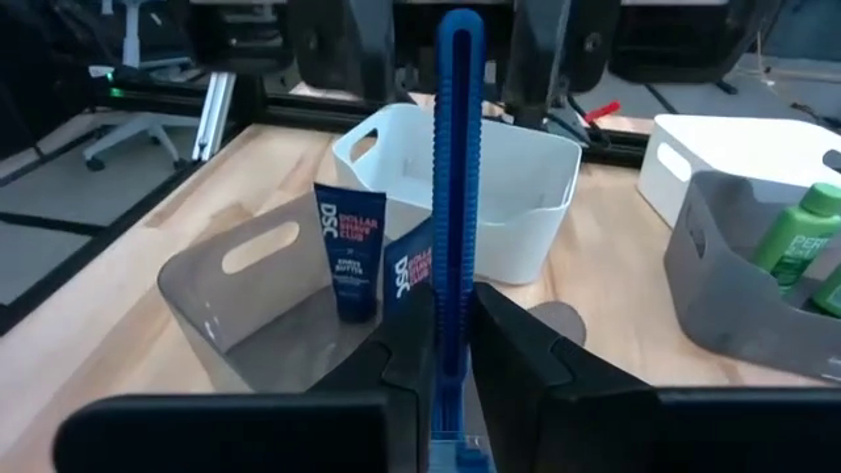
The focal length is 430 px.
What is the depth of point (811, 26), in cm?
386.1
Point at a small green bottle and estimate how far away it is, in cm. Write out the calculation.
Position in the image: (807, 224)
Edges: (780, 216), (821, 249)
Apparent size = √((821 − 780)² + (249 − 216)²) = 53 px
Actual size ≈ 3.8 cm
Depth = focal length × actual size / apparent size = 430 × 3.8 / 53 = 30.8 cm
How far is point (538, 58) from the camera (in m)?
0.074
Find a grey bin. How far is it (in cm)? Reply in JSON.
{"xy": [754, 326], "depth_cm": 27.9}
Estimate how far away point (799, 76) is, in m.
3.912
